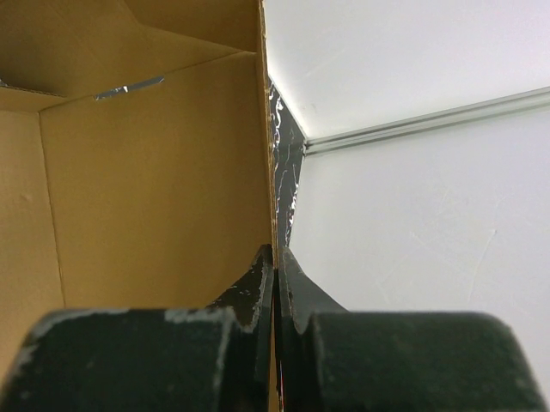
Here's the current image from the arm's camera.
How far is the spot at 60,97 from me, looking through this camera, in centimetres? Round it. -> 21cm
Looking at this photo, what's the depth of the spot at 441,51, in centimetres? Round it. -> 57cm
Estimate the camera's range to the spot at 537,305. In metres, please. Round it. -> 0.46m
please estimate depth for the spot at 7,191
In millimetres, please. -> 204mm
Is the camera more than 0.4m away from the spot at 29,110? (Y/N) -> N
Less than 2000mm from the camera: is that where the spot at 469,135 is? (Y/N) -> Y
